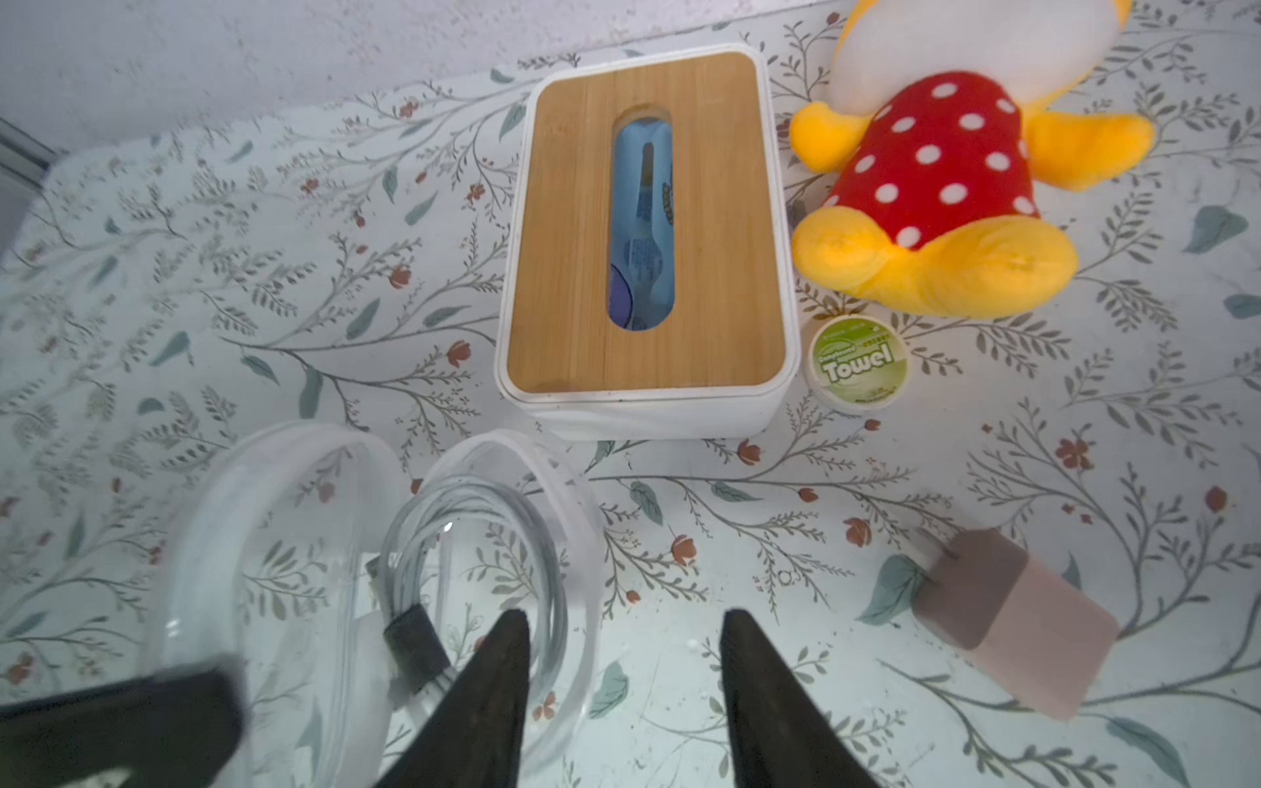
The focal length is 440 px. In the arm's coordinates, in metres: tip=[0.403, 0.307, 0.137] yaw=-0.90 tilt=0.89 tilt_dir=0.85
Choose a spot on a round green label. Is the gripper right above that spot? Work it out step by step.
Round green label: at (856, 354)
Going straight down, the gripper lands at: (681, 612)
Offset right in the image ≈ 0.090 m
Offset up in the image ≈ 0.106 m
Image right, in the arm's axes = (cos(yaw), sin(yaw)) = (cos(-0.90), sin(-0.90)) = (0.622, -0.783)
Image up, in the arm's axes = (-sin(yaw), cos(yaw)) = (0.783, 0.622)
Move = offset right × image right + offset up × image up = 0.090 × (0.622, -0.783) + 0.106 × (0.783, 0.622) = (0.139, -0.005) m
New position = tip + move = (0.403, 0.307) + (0.139, -0.005) = (0.542, 0.302) m
Length of the move = √(0.139² + (-0.005)²) = 0.139 m
Lined up (within 0.02 m)? 0.139 ≥ 0.02, so no
